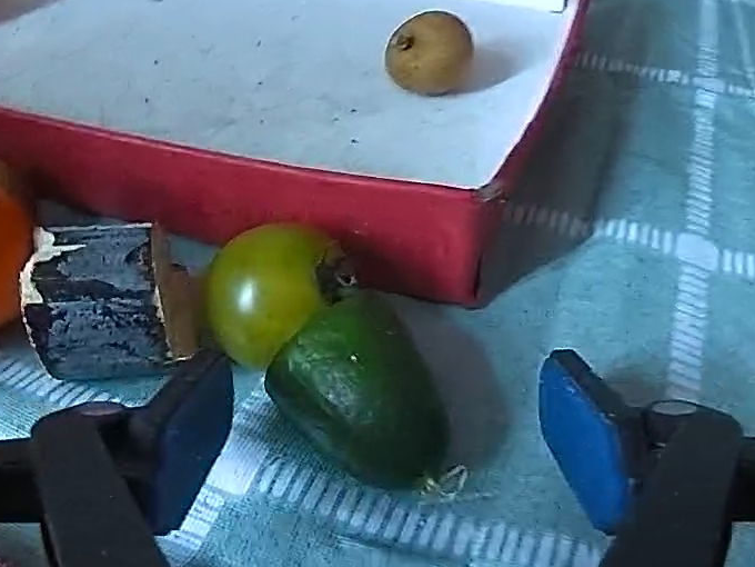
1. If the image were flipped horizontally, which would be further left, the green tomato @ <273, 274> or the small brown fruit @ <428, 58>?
the small brown fruit
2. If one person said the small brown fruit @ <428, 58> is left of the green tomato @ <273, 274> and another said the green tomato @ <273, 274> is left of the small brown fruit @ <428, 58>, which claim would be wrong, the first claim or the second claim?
the first claim
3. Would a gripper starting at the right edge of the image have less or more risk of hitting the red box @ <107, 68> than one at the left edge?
less
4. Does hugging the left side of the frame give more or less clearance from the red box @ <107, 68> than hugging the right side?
less
